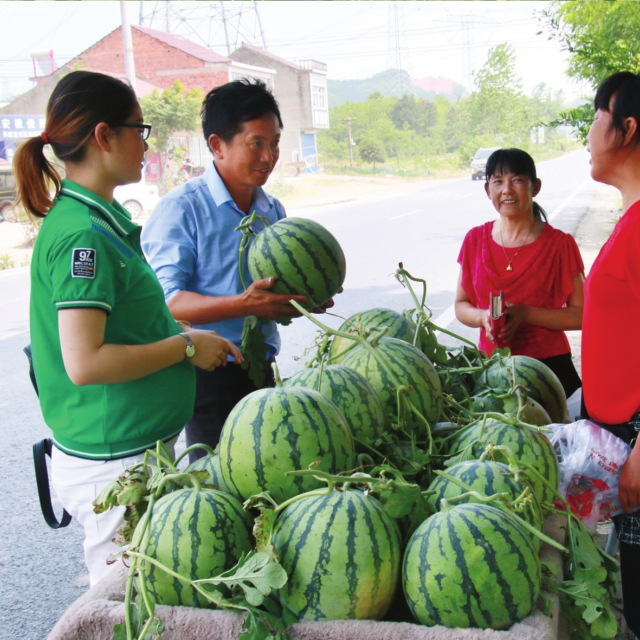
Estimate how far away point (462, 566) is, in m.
1.139
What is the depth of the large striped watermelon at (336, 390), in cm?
152.8
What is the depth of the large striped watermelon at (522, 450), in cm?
151.1
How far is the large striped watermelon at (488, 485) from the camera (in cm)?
134.9
